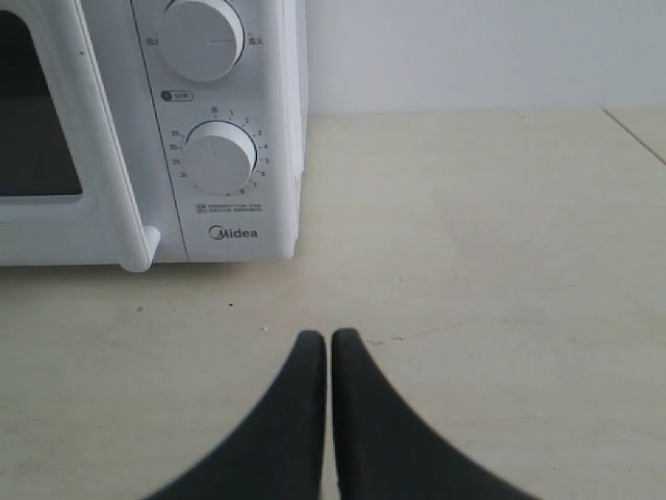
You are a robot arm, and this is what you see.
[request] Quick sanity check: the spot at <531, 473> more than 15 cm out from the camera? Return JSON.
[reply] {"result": true}
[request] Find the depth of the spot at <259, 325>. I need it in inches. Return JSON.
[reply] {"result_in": 14.3}
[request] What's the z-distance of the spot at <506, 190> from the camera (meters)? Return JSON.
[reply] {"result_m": 0.514}
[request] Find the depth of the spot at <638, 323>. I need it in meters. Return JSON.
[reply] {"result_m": 0.363}
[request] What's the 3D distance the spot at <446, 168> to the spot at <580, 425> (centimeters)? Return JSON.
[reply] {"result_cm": 31.2}
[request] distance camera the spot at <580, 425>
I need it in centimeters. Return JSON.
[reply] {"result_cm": 29.7}
